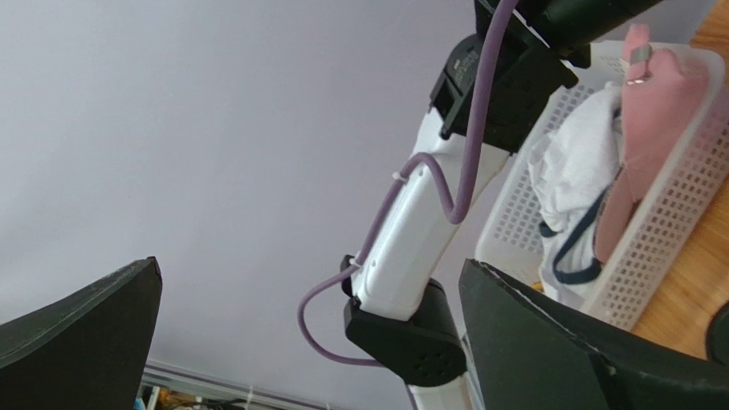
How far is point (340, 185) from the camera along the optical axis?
2.658 feet

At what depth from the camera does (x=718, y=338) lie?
17.28 inches

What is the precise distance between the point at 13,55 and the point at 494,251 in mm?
768

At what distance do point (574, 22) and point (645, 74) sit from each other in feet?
0.803

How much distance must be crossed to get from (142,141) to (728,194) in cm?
74.7

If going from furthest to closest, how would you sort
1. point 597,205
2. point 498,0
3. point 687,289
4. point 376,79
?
point 376,79, point 597,205, point 687,289, point 498,0

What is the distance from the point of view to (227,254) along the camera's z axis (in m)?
0.846

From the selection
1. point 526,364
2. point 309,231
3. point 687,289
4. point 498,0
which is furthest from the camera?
point 309,231

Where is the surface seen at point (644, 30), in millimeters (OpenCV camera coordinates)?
(290, -183, 571)

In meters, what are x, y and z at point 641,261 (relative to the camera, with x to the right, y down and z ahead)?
(0.296, 0.061, 0.589)

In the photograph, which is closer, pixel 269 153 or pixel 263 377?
pixel 269 153

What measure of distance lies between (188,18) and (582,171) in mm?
560

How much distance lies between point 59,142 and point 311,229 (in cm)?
41.3

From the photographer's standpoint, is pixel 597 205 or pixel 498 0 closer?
pixel 498 0

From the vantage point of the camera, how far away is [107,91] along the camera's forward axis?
2.370 feet

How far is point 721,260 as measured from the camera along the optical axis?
57.5 cm

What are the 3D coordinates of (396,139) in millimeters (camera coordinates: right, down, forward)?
(45, -99, 787)

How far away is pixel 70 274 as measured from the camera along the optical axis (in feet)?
2.752

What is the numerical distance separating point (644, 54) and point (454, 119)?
11.81 inches

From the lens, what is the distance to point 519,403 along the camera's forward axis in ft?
0.360

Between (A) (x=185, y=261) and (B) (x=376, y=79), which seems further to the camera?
(A) (x=185, y=261)

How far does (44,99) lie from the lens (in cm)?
72.0

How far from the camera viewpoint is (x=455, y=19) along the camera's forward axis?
723 mm
